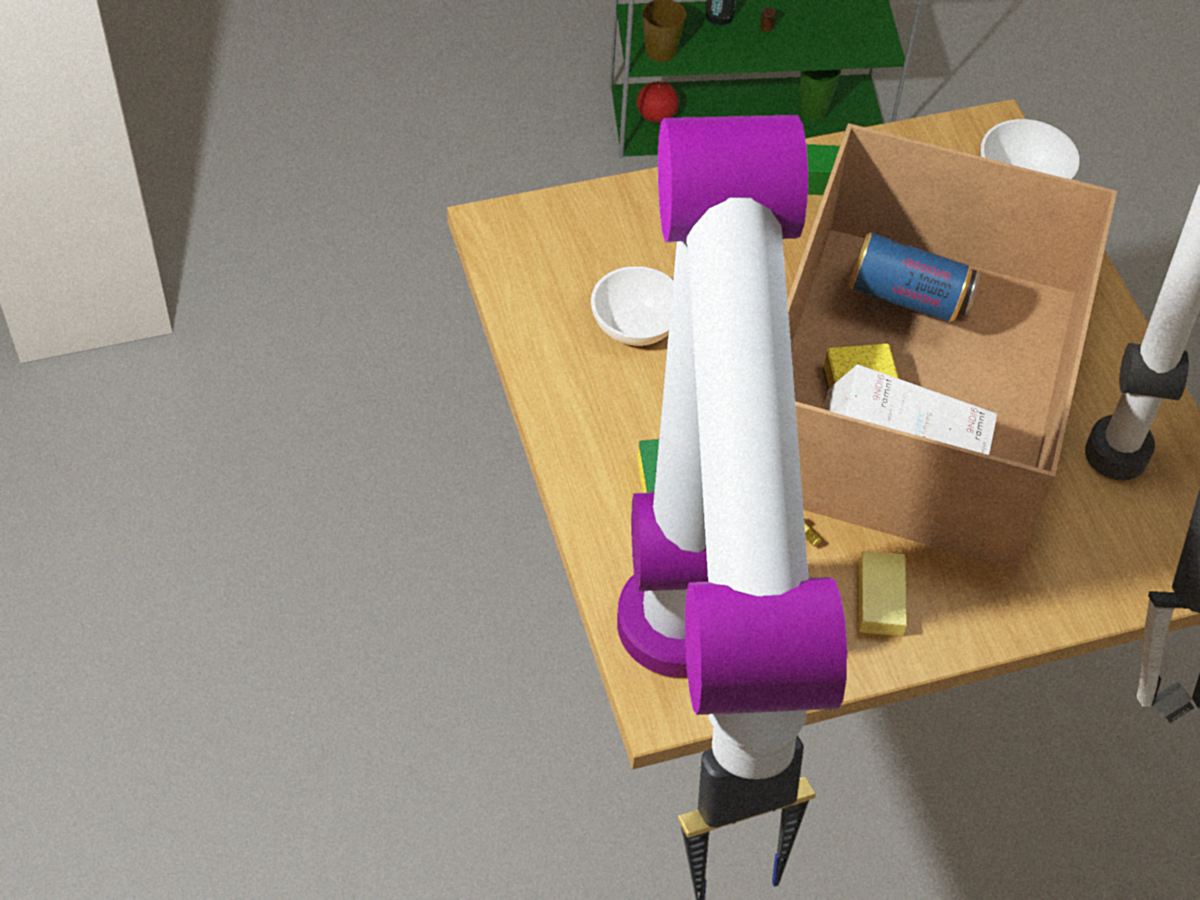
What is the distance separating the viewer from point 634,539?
178.4 centimetres

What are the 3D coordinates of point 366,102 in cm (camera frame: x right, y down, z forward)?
(-45.3, -67.4, 366.0)

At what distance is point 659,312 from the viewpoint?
7.007 feet

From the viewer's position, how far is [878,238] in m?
2.072

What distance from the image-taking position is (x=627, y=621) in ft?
6.117

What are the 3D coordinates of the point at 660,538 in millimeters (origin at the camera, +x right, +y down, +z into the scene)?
(55, 81, 1728)

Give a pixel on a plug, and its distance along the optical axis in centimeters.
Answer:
(1173, 702), 166.5 centimeters

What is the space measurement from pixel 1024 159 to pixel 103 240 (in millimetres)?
1538

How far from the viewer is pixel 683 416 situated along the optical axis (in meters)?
1.594

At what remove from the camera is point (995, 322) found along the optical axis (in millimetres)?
2150

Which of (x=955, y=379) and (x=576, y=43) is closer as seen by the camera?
(x=955, y=379)

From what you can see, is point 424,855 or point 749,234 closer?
point 749,234

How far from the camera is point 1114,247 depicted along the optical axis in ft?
11.528

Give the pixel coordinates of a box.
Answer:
(882, 593)

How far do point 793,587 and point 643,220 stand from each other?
982 millimetres

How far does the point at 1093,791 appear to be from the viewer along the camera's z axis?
2861 mm

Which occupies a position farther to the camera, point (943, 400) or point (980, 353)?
point (980, 353)

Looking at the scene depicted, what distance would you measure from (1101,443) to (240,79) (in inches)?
86.47

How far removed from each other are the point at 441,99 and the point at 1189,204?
4.746 ft
